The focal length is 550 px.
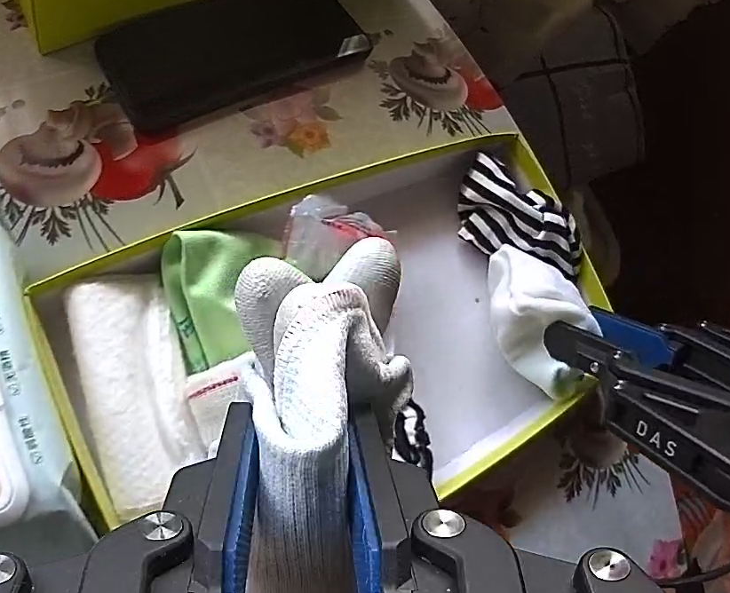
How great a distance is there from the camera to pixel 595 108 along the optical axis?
64.8 centimetres

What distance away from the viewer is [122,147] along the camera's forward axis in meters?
0.26

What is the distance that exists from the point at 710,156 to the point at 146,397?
923mm

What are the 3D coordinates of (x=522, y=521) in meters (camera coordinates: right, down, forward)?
(0.092, 0.126, 0.282)

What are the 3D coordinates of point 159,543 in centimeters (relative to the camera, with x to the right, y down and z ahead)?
(-3.0, 3.8, 7.3)

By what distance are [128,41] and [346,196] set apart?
0.16 m

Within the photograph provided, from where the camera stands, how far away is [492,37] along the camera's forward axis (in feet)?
1.50

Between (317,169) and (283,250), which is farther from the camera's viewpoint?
(317,169)

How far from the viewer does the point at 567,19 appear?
0.41 meters

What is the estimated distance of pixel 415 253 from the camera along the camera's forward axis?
0.30 meters

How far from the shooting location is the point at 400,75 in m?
0.34

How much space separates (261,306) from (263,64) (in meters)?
0.22

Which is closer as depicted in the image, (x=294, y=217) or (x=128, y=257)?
(x=128, y=257)

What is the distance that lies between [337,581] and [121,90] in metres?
0.26

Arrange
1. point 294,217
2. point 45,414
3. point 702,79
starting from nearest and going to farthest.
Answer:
point 45,414
point 294,217
point 702,79

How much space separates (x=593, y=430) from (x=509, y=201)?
153 millimetres

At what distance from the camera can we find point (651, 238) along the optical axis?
2.993 ft

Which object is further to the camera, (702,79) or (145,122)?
(702,79)

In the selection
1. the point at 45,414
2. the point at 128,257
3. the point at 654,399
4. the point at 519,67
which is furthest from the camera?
the point at 519,67

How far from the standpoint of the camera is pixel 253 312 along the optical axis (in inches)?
4.97

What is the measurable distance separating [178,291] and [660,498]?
33.8 cm

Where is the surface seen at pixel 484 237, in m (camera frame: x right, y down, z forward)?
(0.067, -0.032, 0.300)

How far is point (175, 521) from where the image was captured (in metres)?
0.08
